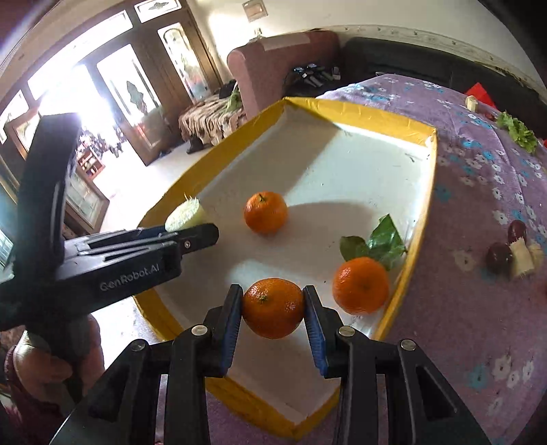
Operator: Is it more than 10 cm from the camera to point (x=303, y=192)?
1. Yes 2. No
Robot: 1
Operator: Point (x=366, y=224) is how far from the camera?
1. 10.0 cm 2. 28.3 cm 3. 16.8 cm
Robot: 3
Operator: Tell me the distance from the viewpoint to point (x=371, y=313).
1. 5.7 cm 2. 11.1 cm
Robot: 2
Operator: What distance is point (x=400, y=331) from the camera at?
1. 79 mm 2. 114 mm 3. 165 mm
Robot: 2
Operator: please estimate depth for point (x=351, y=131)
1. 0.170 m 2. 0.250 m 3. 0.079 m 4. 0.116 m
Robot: 2
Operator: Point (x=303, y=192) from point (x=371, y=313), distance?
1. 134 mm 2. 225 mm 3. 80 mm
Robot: 1
